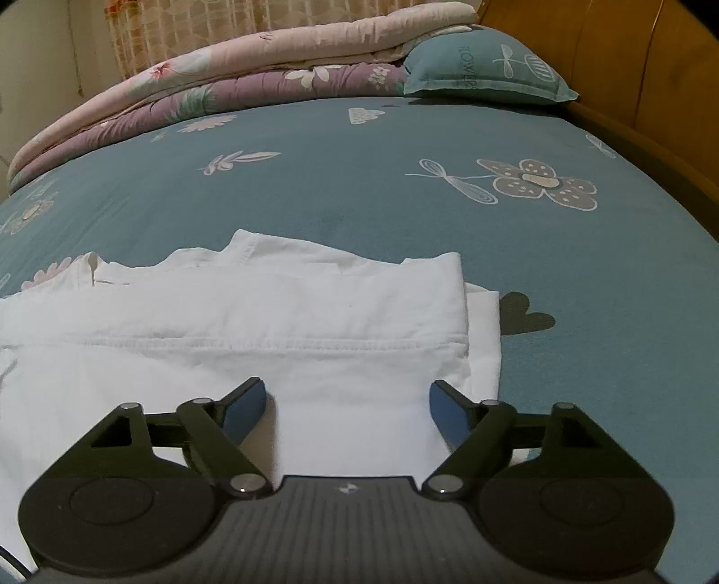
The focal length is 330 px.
Let me check the distance from the surface at 96,200 to the surface at 85,174. In m, please. Leave out the unit.
0.292
Does the surface at 498,263 appear deeper in the image than the surface at 96,200? (yes/no)
No
the surface at 378,257 or the surface at 210,212 nearer to camera
surface at 378,257
